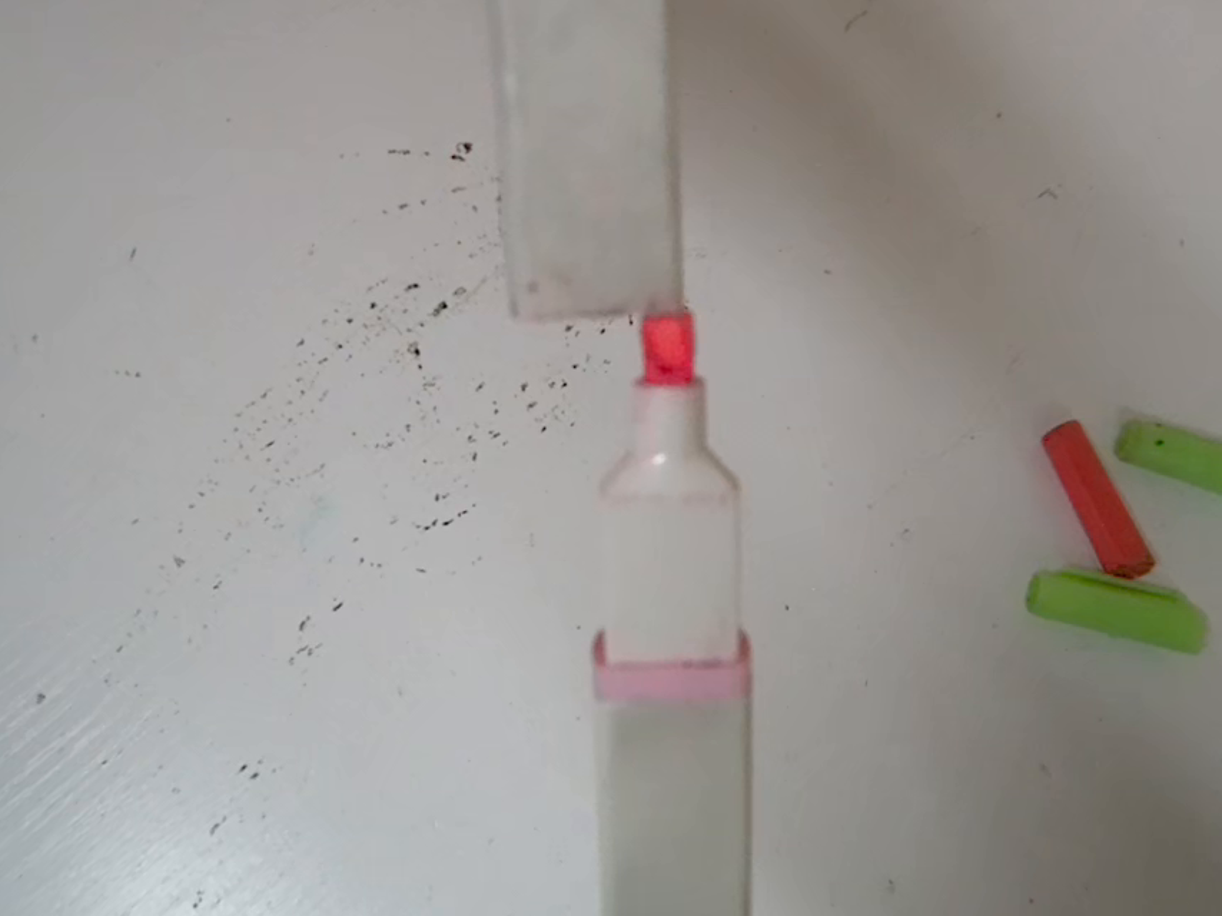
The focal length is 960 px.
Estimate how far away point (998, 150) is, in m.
0.30
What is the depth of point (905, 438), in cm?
26.7
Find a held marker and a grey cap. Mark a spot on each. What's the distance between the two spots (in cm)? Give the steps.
Held marker: at (674, 833), depth ≈ 8.1 cm
Grey cap: at (588, 105), depth ≈ 6.9 cm
Offset in the image plane ≈ 5.3 cm
Depth offset = 8.1 - 6.9 = 1.2 cm
Straight-line distance = sqrt(offset in the image plane^2 + depth offset^2) = sqrt(5.3^2 + 1.2^2) = 5.4 cm
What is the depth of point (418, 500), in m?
0.26
